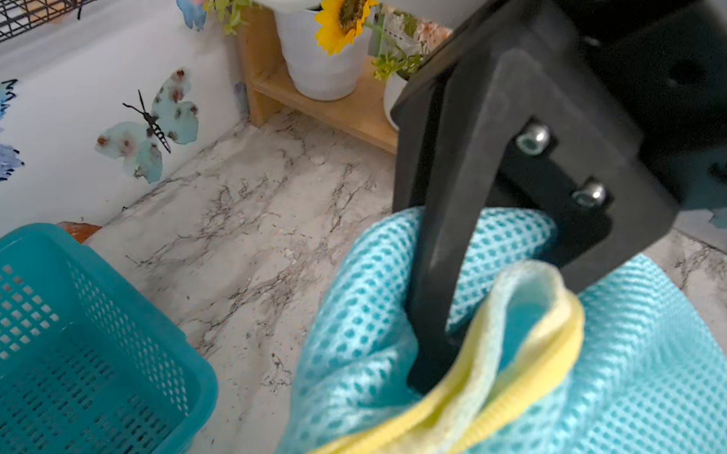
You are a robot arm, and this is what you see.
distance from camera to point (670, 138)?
9.5 cm
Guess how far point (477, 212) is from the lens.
8.8 cm
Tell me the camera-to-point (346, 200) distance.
58.3 cm
